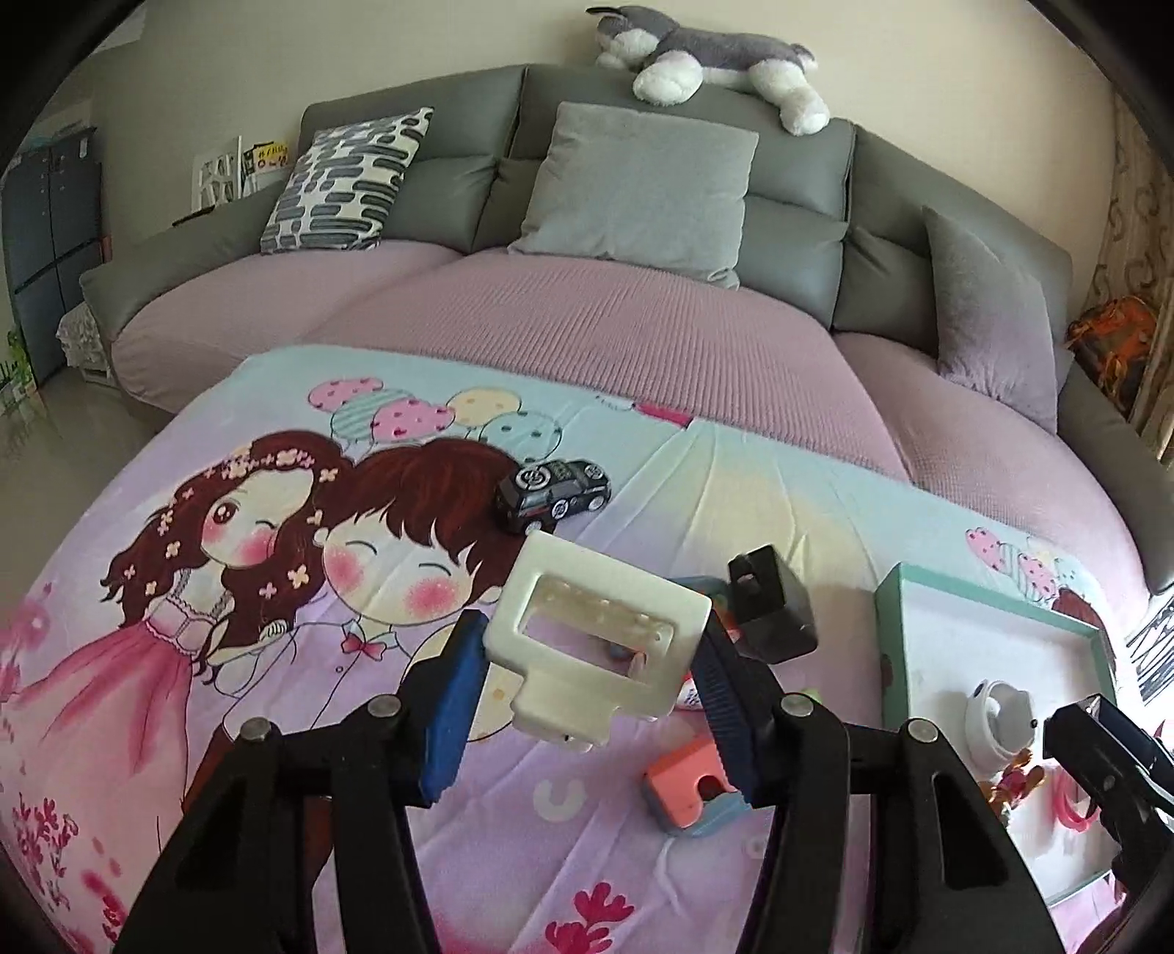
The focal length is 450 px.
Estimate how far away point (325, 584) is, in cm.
21.6
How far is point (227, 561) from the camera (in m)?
0.209
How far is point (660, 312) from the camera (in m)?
0.544
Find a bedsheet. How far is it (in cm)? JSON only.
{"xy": [299, 541], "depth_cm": 22.7}
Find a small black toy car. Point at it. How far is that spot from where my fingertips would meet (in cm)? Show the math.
Where the fingertips would meet: at (584, 622), depth ≈ 13.1 cm
Small black toy car: at (548, 492), depth ≈ 25.0 cm
Ahead = object depth - fingertip depth = 25.0 - 13.1 = 11.9 cm
Right of the fingertips ≈ -2.0 cm
Down from the fingertips ≈ -4.2 cm
Straight-line distance = √(ahead² + right² + down²) = √(11.9² + (-2.0)² + (-4.2)²) = 12.8 cm
